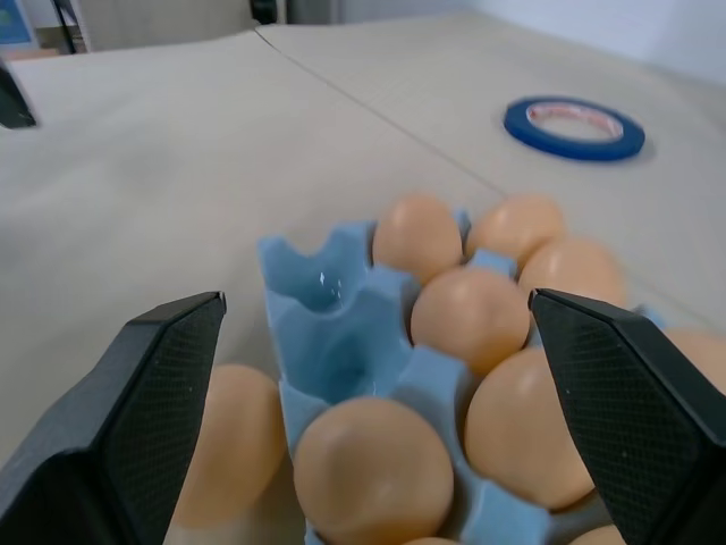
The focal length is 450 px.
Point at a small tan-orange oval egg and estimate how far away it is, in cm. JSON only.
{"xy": [374, 474], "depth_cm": 11.4}
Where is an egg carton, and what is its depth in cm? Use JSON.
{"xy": [352, 363], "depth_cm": 17.7}
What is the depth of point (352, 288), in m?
0.210
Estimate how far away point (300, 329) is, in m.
0.168
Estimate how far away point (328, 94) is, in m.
0.454
